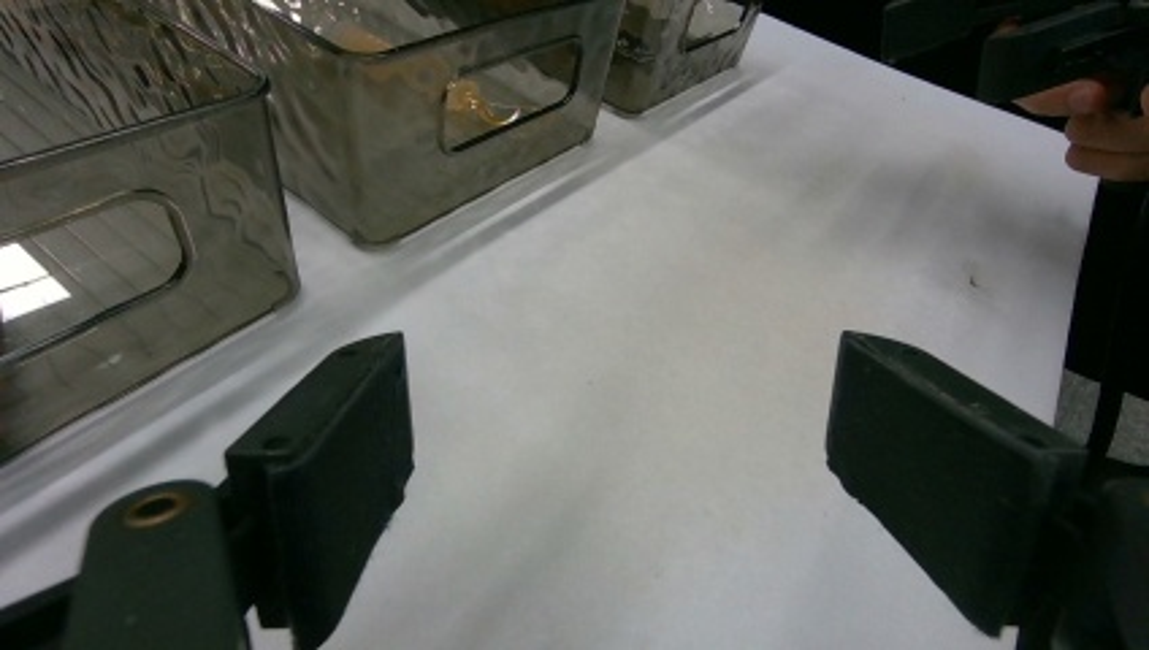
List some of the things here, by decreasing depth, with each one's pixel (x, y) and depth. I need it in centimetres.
transparent gray plastic bin: [665, 50], 32.2 cm
transparent gray plastic bin: [88, 236], 19.7 cm
transparent gray plastic bin: [391, 117], 19.1 cm

